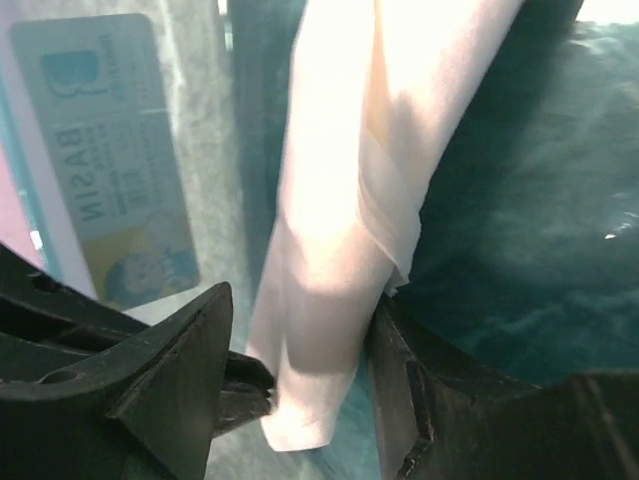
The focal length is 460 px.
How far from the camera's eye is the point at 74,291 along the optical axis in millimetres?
151

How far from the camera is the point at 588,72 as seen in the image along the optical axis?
85 mm

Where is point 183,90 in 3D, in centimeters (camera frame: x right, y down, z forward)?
(-7.0, -7.7, 23.1)

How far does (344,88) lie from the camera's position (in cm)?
10.4

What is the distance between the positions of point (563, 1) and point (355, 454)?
18.7cm

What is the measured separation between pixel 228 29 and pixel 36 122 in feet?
0.26

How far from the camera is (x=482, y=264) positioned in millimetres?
118

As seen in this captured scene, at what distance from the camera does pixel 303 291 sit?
0.13 m

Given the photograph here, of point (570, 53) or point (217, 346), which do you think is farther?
point (217, 346)

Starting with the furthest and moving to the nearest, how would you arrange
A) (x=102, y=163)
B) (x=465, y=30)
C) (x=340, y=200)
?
(x=102, y=163) → (x=340, y=200) → (x=465, y=30)

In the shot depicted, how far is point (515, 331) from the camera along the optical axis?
116 millimetres

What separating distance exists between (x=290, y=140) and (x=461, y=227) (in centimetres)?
5.1

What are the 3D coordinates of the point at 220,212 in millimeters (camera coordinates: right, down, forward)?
(-52, -14, 240)

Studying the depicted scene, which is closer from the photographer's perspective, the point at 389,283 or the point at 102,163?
the point at 389,283

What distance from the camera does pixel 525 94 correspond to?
3.75 inches

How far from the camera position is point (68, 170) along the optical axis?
172 mm

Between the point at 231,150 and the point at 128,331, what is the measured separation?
9.8cm
